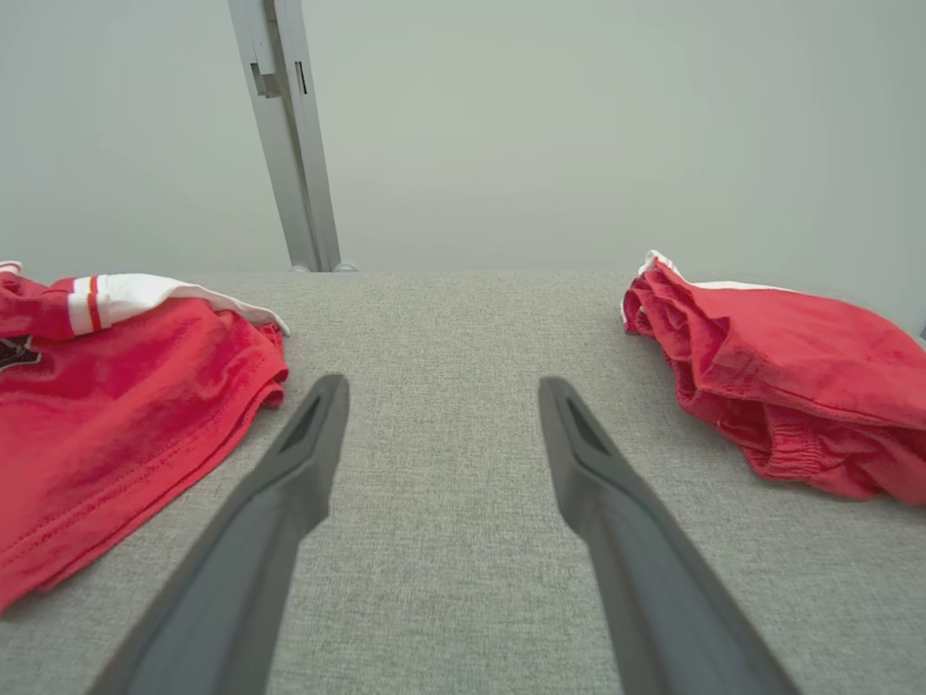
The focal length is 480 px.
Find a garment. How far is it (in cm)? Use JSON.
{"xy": [24, 408], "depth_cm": 23.1}
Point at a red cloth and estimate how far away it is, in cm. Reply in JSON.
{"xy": [805, 377], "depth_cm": 18.8}
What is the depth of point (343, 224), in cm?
70.0
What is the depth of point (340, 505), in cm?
20.6
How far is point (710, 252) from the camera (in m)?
0.692
